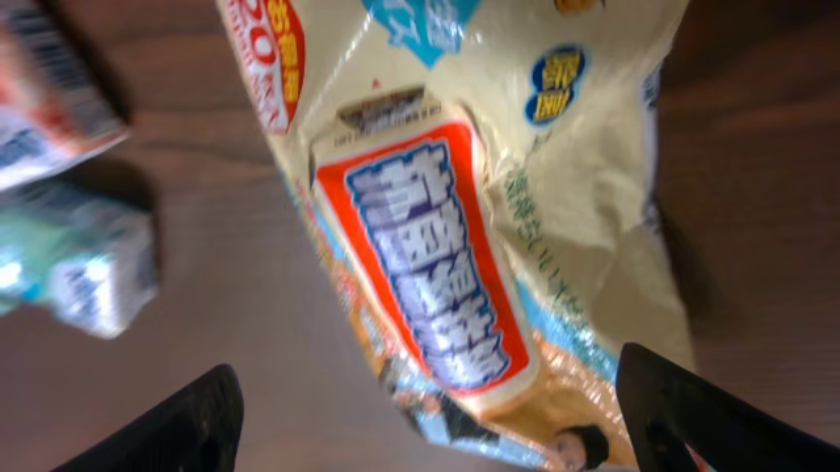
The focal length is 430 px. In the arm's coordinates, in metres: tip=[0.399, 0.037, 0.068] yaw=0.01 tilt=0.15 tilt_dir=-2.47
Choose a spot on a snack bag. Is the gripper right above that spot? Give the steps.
Snack bag: pixel (62, 126)
Going straight down, the gripper lands at: (441, 224)
Error right in the picture ≈ -0.121 m
Error up in the picture ≈ 0.040 m
Picture right, in the arm's axes = (cos(yaw), sin(yaw)) = (cos(0.01), sin(0.01)) = (1.000, 0.010)
Picture up, in the arm's axes = (-sin(yaw), cos(yaw)) = (-0.010, 1.000)
Move = error right × picture right + error up × picture up = -0.121 × (1.000, 0.010) + 0.040 × (-0.010, 1.000) = (-0.121, 0.039) m
New position = tip + move = (0.399, 0.037) + (-0.121, 0.039) = (0.278, 0.076) m
Length of the move = √((-0.121)² + 0.039²) = 0.127 m
Lined up (within 0.02 m)? 0.127 ≥ 0.02, so no
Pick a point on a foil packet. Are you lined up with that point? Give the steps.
Foil packet: pixel (76, 249)
Going straight down, the gripper lands at: (441, 224)
Error right in the picture ≈ -0.132 m
Error up in the picture ≈ -0.005 m
Picture right, in the arm's axes = (cos(yaw), sin(yaw)) = (cos(0.01), sin(0.01)) = (1.000, 0.010)
Picture up, in the arm's axes = (-sin(yaw), cos(yaw)) = (-0.010, 1.000)
Move = error right × picture right + error up × picture up = -0.132 × (1.000, 0.010) + (-0.005) × (-0.010, 1.000) = (-0.132, -0.006) m
New position = tip + move = (0.399, 0.037) + (-0.132, -0.006) = (0.267, 0.031) m
Length of the move = √((-0.132)² + (-0.006)²) = 0.132 m
Lined up (within 0.02 m)? 0.132 ≥ 0.02, so no
